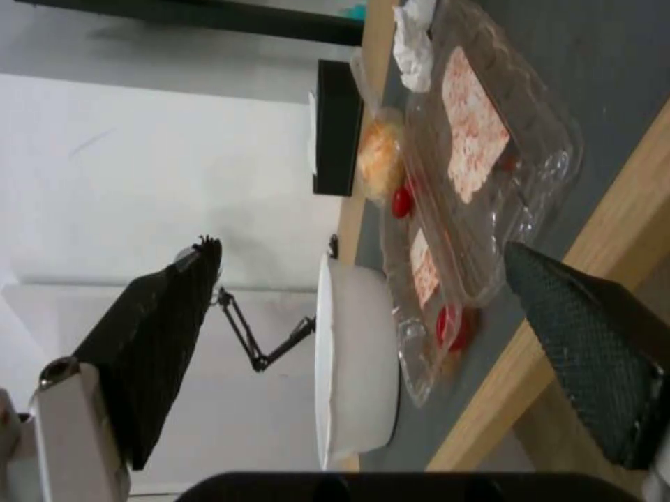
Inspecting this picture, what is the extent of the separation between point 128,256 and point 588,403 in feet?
3.959

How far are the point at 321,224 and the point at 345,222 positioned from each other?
0.146m

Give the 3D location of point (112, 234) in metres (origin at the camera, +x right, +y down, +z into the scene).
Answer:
(-0.665, -0.037, 1.005)

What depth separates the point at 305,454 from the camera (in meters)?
1.229

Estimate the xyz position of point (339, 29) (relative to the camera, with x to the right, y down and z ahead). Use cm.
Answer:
(0.8, -42.3, 86.2)

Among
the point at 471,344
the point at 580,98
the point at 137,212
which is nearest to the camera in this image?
the point at 580,98

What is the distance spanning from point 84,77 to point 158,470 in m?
0.936

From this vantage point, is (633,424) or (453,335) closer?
(633,424)

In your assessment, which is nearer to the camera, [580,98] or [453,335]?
[580,98]

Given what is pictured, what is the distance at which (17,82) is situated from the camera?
75.7 cm

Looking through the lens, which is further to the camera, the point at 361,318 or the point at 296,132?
the point at 296,132

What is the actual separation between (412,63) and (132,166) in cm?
80.9

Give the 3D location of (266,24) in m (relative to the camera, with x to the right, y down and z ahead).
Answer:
(-0.174, -0.423, 0.839)

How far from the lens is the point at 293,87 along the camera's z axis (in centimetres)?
88.3

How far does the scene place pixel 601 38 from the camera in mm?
162

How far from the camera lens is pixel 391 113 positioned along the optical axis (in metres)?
0.439

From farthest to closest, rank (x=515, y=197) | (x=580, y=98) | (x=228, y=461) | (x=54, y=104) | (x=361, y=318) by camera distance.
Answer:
(x=228, y=461) > (x=54, y=104) > (x=361, y=318) > (x=515, y=197) > (x=580, y=98)

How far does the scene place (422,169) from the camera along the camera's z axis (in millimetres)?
331

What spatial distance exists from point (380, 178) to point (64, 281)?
114.4 cm

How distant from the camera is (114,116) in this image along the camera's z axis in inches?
32.08

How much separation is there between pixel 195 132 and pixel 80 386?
87.1 cm

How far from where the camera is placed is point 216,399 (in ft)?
3.984

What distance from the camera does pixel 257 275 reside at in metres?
1.138
